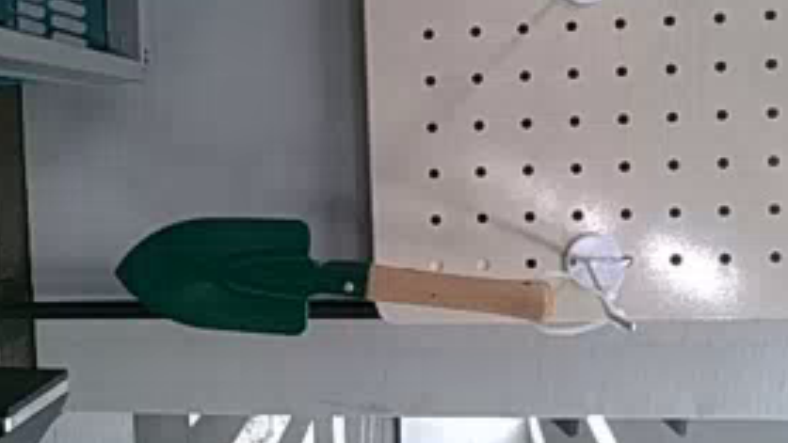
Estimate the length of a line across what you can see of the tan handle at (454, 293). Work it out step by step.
Actual size ≈ 8.9 cm
Edge pixels: (368, 285), (551, 302)
Size in pixels = sqrt((551 - 368)^2 + (302 - 285)^2) = 184 px
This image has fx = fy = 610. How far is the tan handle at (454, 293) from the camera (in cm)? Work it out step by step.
Depth = focal length * actual size / size in pixels = 610 * 8.9 / 184 = 29.5 cm
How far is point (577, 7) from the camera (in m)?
0.371
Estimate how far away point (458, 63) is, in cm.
37.9
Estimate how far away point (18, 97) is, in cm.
44.2
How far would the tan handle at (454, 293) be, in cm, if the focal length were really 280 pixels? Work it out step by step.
Depth = focal length * actual size / size in pixels = 280 * 8.9 / 184 = 13.5 cm
